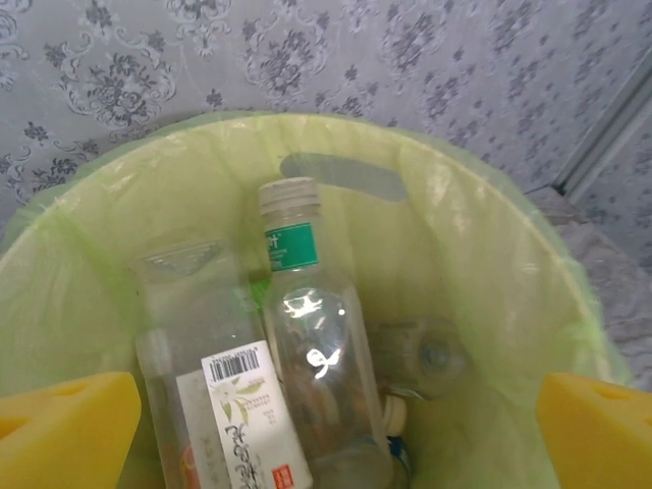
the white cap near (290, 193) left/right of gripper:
Left
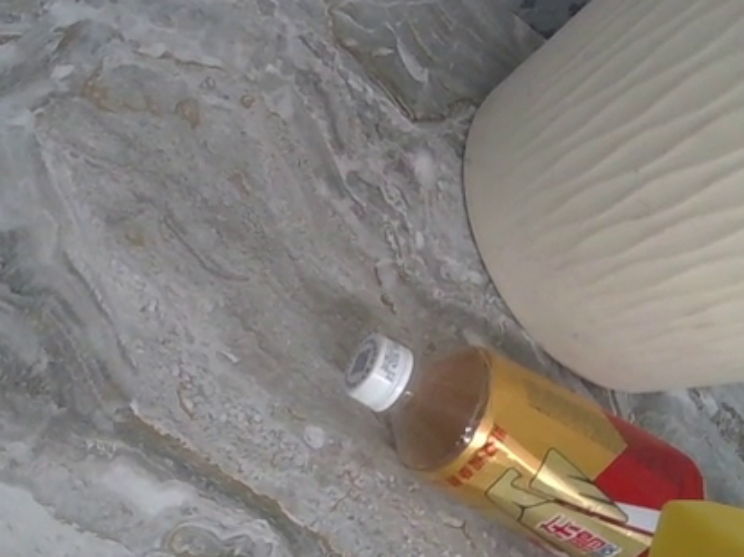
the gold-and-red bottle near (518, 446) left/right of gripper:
Right
